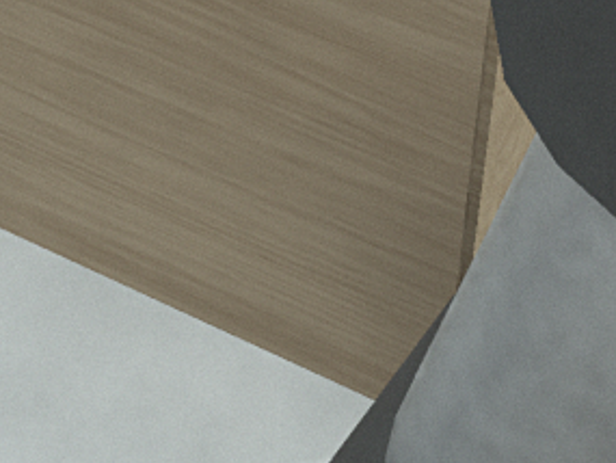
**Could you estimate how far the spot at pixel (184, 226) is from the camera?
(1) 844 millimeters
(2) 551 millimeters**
1

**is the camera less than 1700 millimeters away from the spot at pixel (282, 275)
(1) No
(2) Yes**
2

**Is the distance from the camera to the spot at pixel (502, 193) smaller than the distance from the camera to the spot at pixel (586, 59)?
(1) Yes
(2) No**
2

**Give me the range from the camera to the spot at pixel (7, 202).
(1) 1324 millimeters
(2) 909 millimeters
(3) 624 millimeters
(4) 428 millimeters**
2

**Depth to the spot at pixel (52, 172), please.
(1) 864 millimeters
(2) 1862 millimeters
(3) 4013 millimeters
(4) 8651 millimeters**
1

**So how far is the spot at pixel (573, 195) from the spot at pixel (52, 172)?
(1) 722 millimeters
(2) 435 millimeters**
2

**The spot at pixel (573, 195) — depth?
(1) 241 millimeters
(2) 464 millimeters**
2

